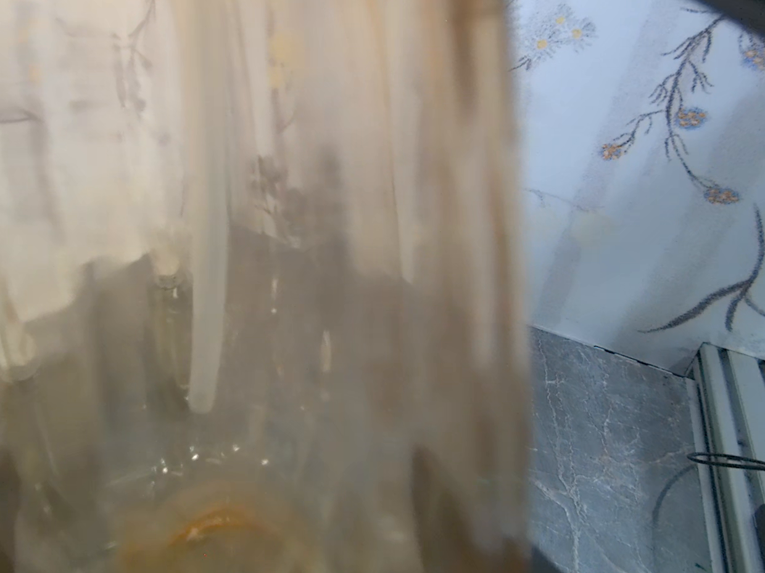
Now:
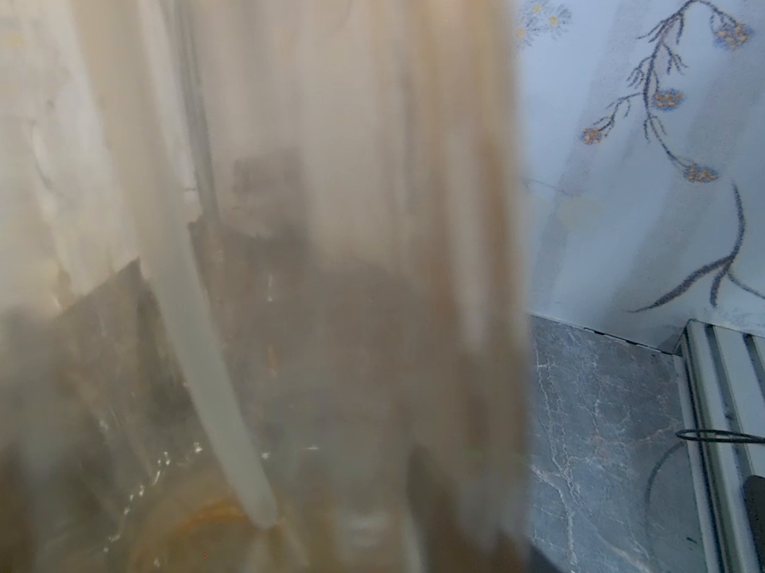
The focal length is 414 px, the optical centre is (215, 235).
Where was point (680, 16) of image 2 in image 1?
[707, 34]
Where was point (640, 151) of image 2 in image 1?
[660, 169]
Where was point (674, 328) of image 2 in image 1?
[686, 350]
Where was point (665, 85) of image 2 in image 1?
[689, 103]
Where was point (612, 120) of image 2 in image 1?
[633, 136]
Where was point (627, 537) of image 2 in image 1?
[634, 560]
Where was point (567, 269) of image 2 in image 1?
[579, 285]
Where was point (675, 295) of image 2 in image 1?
[690, 317]
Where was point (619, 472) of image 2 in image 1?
[627, 494]
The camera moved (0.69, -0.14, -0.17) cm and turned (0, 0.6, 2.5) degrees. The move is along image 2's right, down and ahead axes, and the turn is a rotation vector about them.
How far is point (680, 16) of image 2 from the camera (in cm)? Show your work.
Match in image 1: (707, 34)
Lens distortion: small, but non-square pixels can throw off triangulation
Depth by eye ≈ 41.0 cm
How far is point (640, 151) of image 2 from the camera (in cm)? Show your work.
Match in image 1: (660, 169)
Lens distortion: small
With the camera's turn undone = (660, 169) rotated by (0, -0.6, -2.5) degrees = (648, 151)
Parallax in x = 648 - 640 = 8 px, too small to triangulate
Depth by eye ≈ 46.2 cm
